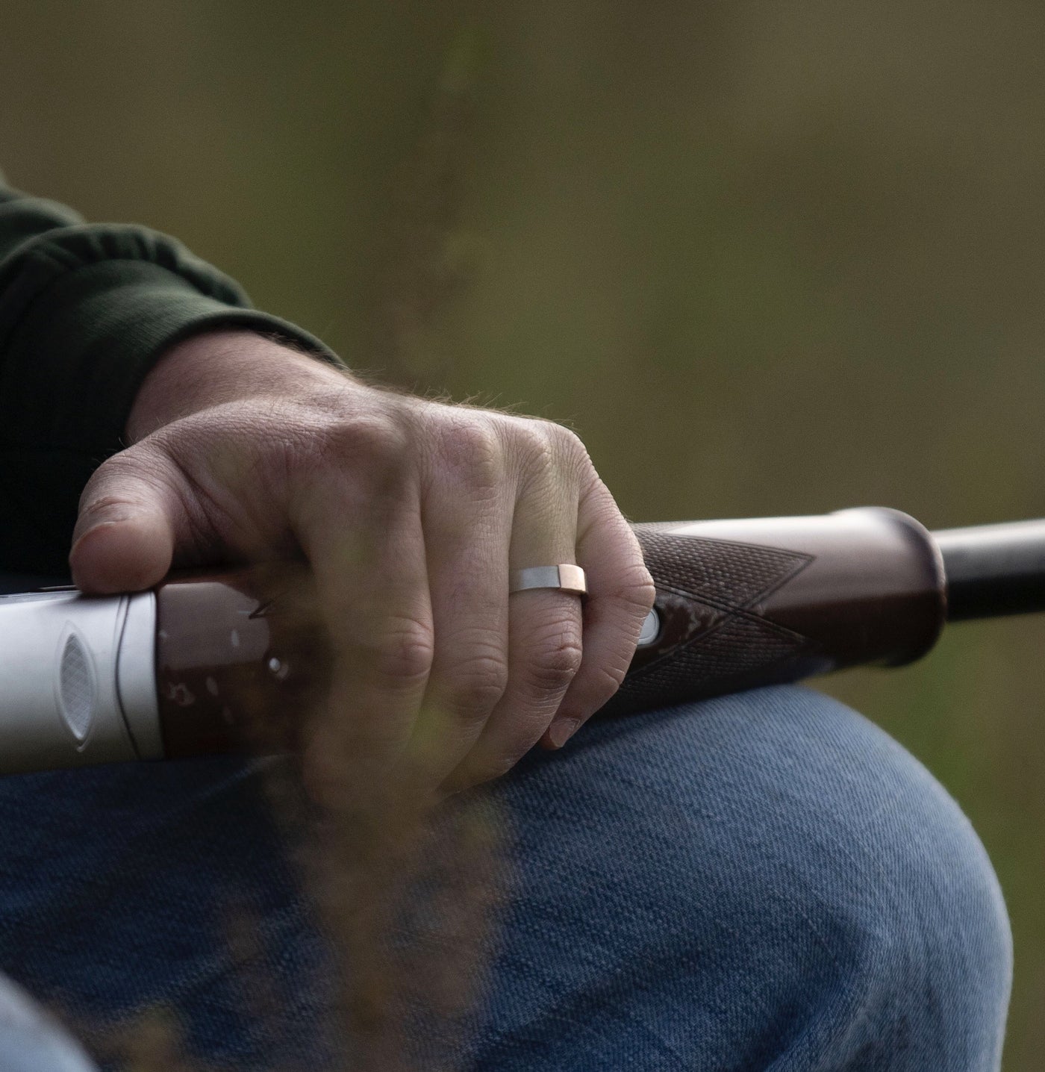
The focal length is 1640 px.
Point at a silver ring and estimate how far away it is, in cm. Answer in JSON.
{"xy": [550, 579], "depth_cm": 44.7}
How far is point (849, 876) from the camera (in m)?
0.485
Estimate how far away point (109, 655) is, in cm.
40.6
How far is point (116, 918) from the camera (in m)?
0.478
